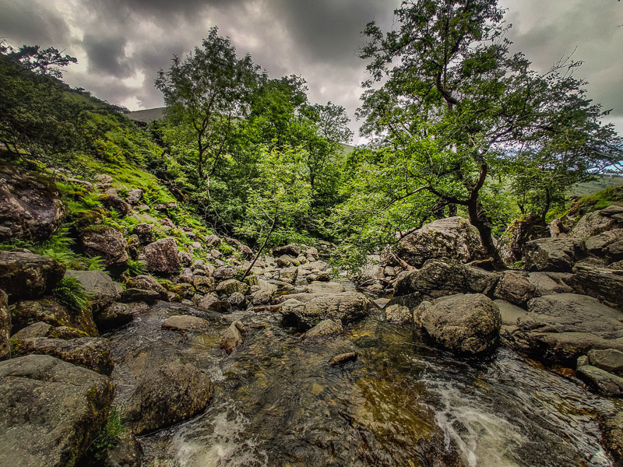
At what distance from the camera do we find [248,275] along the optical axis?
390 inches

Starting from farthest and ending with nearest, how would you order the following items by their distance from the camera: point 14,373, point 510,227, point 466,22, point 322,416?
point 510,227 > point 466,22 > point 322,416 > point 14,373

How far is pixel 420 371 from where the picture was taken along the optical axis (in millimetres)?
4590

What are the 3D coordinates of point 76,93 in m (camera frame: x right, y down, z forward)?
(-12.26, -7.30, 11.22)

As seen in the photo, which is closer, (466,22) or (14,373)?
(14,373)

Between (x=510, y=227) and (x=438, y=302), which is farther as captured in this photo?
(x=510, y=227)

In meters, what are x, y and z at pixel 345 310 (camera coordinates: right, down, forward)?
(1.09, 2.47, 6.93)

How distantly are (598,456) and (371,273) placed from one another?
8874 mm

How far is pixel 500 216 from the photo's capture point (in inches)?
383

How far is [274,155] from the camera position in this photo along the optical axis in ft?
31.3

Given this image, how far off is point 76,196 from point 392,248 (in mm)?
11869

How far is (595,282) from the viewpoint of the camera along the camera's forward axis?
614cm

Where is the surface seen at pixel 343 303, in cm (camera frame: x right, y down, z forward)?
(106, 229, 707)

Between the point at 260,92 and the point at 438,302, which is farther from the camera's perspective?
the point at 260,92

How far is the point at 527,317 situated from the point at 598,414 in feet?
9.29

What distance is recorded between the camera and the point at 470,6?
9.52m

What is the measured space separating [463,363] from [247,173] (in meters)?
17.1

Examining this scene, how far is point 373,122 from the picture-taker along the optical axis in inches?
581

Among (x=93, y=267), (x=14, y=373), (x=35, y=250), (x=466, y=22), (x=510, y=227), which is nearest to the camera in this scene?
(x=14, y=373)

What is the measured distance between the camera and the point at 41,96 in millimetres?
5324

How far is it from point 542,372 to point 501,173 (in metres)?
5.56

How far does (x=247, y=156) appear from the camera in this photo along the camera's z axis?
1781 cm

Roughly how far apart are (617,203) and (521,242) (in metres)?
3.72
